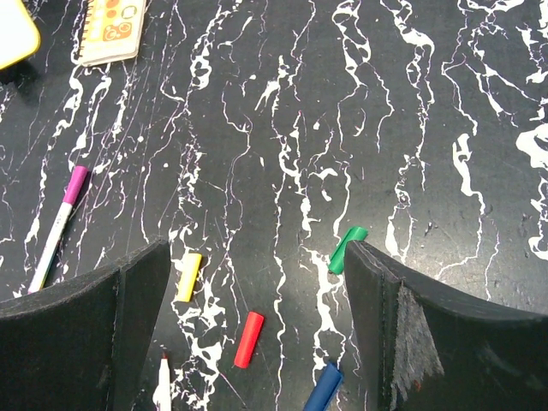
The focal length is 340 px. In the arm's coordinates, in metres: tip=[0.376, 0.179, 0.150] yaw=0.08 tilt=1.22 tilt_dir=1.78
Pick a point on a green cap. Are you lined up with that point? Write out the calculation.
Green cap: pixel (356, 233)
Where the gripper would land if it went straight down: (311, 278)
Error right in the picture ≈ 0.039 m
Error up in the picture ≈ 0.032 m
Picture right, in the arm's axes = (cos(yaw), sin(yaw)) = (cos(0.08), sin(0.08)) = (0.997, 0.080)
Picture up, in the arm's axes = (-sin(yaw), cos(yaw)) = (-0.080, 0.997)
Move = error right × picture right + error up × picture up = 0.039 × (0.997, 0.080) + 0.032 × (-0.080, 0.997) = (0.036, 0.035) m
New position = tip + move = (0.376, 0.179) + (0.036, 0.035) = (0.412, 0.214) m
Length of the move = √(0.036² + 0.035²) = 0.050 m
Lined up (within 0.02 m)? 0.050 ≥ 0.02, so no
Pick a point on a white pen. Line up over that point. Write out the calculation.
White pen: pixel (163, 393)
Where the gripper would land if it went straight down: (311, 278)
Error right in the picture ≈ -0.124 m
Error up in the picture ≈ -0.089 m
Picture right, in the arm's axes = (cos(yaw), sin(yaw)) = (cos(0.08), sin(0.08)) = (0.997, 0.080)
Picture up, in the arm's axes = (-sin(yaw), cos(yaw)) = (-0.080, 0.997)
Move = error right × picture right + error up × picture up = -0.124 × (0.997, 0.080) + (-0.089) × (-0.080, 0.997) = (-0.117, -0.099) m
New position = tip + move = (0.376, 0.179) + (-0.117, -0.099) = (0.259, 0.080) m
Length of the move = √((-0.117)² + (-0.099)²) = 0.153 m
Already lined up (within 0.02 m)? 0.153 ≥ 0.02, so no
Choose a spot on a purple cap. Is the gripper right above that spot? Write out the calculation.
Purple cap: pixel (80, 171)
Where the gripper would land if it went straight down: (311, 278)
Error right in the picture ≈ -0.240 m
Error up in the picture ≈ 0.118 m
Picture right, in the arm's axes = (cos(yaw), sin(yaw)) = (cos(0.08), sin(0.08)) = (0.997, 0.080)
Picture up, in the arm's axes = (-sin(yaw), cos(yaw)) = (-0.080, 0.997)
Move = error right × picture right + error up × picture up = -0.240 × (0.997, 0.080) + 0.118 × (-0.080, 0.997) = (-0.249, 0.098) m
New position = tip + move = (0.376, 0.179) + (-0.249, 0.098) = (0.127, 0.277) m
Length of the move = √((-0.249)² + 0.098²) = 0.268 m
Lined up (within 0.02 m)? 0.268 ≥ 0.02, so no
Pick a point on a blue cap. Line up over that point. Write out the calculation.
Blue cap: pixel (324, 391)
Where the gripper would land if it went straight down: (311, 278)
Error right in the picture ≈ 0.008 m
Error up in the picture ≈ -0.081 m
Picture right, in the arm's axes = (cos(yaw), sin(yaw)) = (cos(0.08), sin(0.08)) = (0.997, 0.080)
Picture up, in the arm's axes = (-sin(yaw), cos(yaw)) = (-0.080, 0.997)
Move = error right × picture right + error up × picture up = 0.008 × (0.997, 0.080) + (-0.081) × (-0.080, 0.997) = (0.014, -0.080) m
New position = tip + move = (0.376, 0.179) + (0.014, -0.080) = (0.390, 0.099) m
Length of the move = √(0.014² + (-0.080)²) = 0.081 m
Already lined up (within 0.02 m)? 0.081 ≥ 0.02, so no
